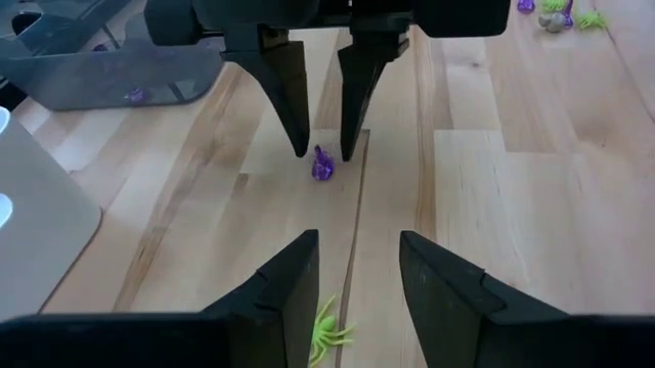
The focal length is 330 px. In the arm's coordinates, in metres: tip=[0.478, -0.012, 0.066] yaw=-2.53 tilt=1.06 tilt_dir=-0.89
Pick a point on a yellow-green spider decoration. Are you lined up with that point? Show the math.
Yellow-green spider decoration: pixel (325, 337)
Where the gripper would land, going straight down: (370, 315)
Offset right in the picture ≈ -0.022 m
Offset up in the picture ≈ -0.010 m
Picture right, in the arm's axes = (cos(yaw), sin(yaw)) = (cos(-2.53), sin(-2.53)) = (-0.819, -0.574)
Picture up, in the arm's axes = (-sin(yaw), cos(yaw)) = (0.574, -0.819)
Move = offset right * picture right + offset up * picture up = -0.022 * (-0.819, -0.574) + (-0.010) * (0.574, -0.819) = (0.012, 0.021) m
New position = tip + move = (0.478, -0.012) + (0.012, 0.021) = (0.490, 0.009) m
Length of the move = sqrt(0.012^2 + 0.021^2) = 0.024 m
Lined up (within 0.02 m)? 0.024 >= 0.02, so no
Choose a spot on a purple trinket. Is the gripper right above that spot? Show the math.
Purple trinket: pixel (323, 162)
Where the gripper would land, going straight down: (370, 315)
Offset right in the picture ≈ -0.023 m
Offset up in the picture ≈ 0.097 m
Picture right, in the arm's axes = (cos(yaw), sin(yaw)) = (cos(-2.53), sin(-2.53)) = (-0.819, -0.574)
Picture up, in the arm's axes = (-sin(yaw), cos(yaw)) = (0.574, -0.819)
Move = offset right * picture right + offset up * picture up = -0.023 * (-0.819, -0.574) + 0.097 * (0.574, -0.819) = (0.075, -0.066) m
New position = tip + move = (0.478, -0.012) + (0.075, -0.066) = (0.553, -0.078) m
Length of the move = sqrt(0.075^2 + (-0.066)^2) = 0.100 m
Lined up (within 0.02 m)? 0.100 >= 0.02, so no
